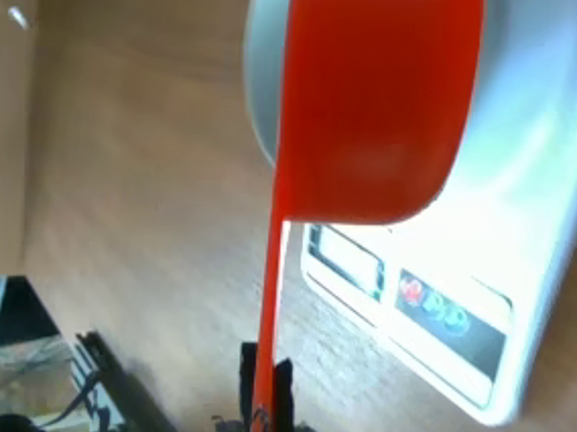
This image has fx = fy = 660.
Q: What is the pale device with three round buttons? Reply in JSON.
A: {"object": "digital scale"}
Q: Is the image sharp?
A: No, it's somewhat blurry, with a bright glare on the pale surface at right.
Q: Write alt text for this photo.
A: A gripper holds a red scoop over a digital scale on a brown wood-look surface.
Q: depth check: the surface at [380, 264] vs the surface at [500, 414], which is farther
Tell me briefly.
A: The surface at [380, 264] is deeper.
Q: Estimate the camera's range to the scale at [527, 218]. Tell me briefly.
A: Roughly 0.256 m from the viewpoint.
Q: what depth is the surface at [356, 248] at
Tell me briefly.
A: The surface at [356, 248] sits about 0.347 m away.
Q: Quick one: depth of the surface at [374, 329]? Tell me briefly.
A: It's about 0.342 m away.
